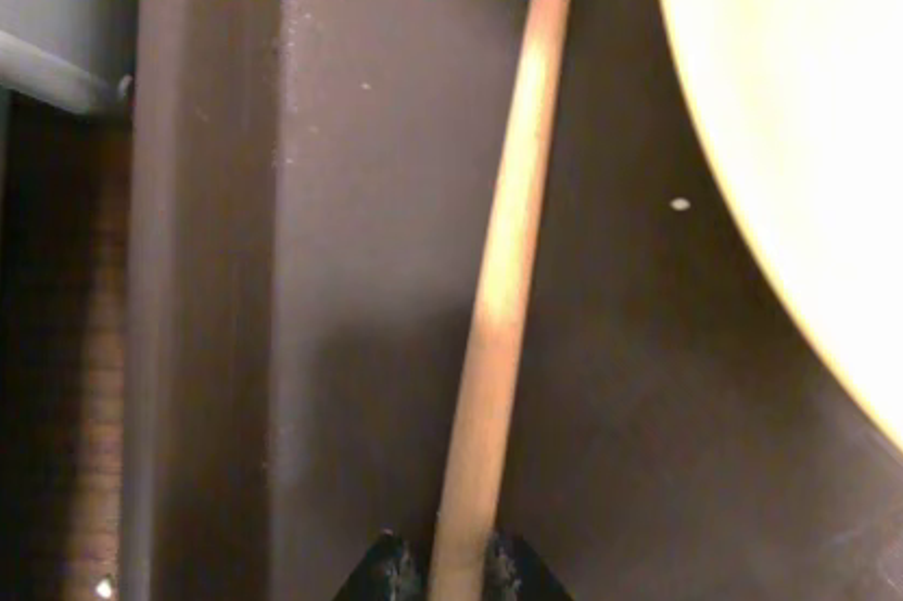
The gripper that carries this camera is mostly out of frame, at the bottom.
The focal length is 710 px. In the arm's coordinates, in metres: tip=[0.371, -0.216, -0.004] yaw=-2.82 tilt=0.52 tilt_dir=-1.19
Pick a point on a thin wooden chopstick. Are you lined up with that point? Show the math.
Thin wooden chopstick: at (500, 304)
Where the gripper would land: (434, 573)
Gap right in the image ≈ 0.009 m
Gap up in the image ≈ 0.036 m
Image right, in the arm's axes = (cos(yaw), sin(yaw)) = (cos(-2.82), sin(-2.82)) = (-0.949, -0.316)
Image up, in the arm's axes = (-sin(yaw), cos(yaw)) = (0.316, -0.949)
Move = gap right * image right + gap up * image up = 0.009 * (-0.949, -0.316) + 0.036 * (0.316, -0.949) = (0.003, -0.037) m
Target = tip + move = (0.371, -0.216) + (0.003, -0.037) = (0.374, -0.253) m
Distance to move = sqrt(0.003^2 + (-0.037)^2) = 0.037 m
Lined up (within 0.02 m)? 0.037 >= 0.02, so no
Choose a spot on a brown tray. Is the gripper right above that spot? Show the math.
Brown tray: at (211, 259)
Where the gripper would land: (434, 573)
Gap right in the image ≈ -0.029 m
Gap up in the image ≈ 0.041 m
Image right, in the arm's axes = (cos(yaw), sin(yaw)) = (cos(-2.82), sin(-2.82)) = (-0.949, -0.316)
Image up, in the arm's axes = (-sin(yaw), cos(yaw)) = (0.316, -0.949)
Move = gap right * image right + gap up * image up = -0.029 * (-0.949, -0.316) + 0.041 * (0.316, -0.949) = (0.040, -0.030) m
Target = tip + move = (0.371, -0.216) + (0.040, -0.030) = (0.411, -0.246) m
Distance to move = sqrt(0.040^2 + (-0.030)^2) = 0.050 m
Lined up (within 0.02 m)? 0.050 >= 0.02, so no
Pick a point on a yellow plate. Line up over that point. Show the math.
Yellow plate: at (891, 192)
Where the gripper would land: (434, 573)
Gap right in the image ≈ 0.058 m
Gap up in the image ≈ 0.050 m
Image right, in the arm's axes = (cos(yaw), sin(yaw)) = (cos(-2.82), sin(-2.82)) = (-0.949, -0.316)
Image up, in the arm's axes = (-sin(yaw), cos(yaw)) = (0.316, -0.949)
Move = gap right * image right + gap up * image up = 0.058 * (-0.949, -0.316) + 0.050 * (0.316, -0.949) = (-0.039, -0.066) m
Target = tip + move = (0.371, -0.216) + (-0.039, -0.066) = (0.332, -0.282) m
Distance to move = sqrt((-0.039)^2 + (-0.066)^2) = 0.077 m
Lined up to begin with (within 0.02 m)? 0.077 >= 0.02, so no
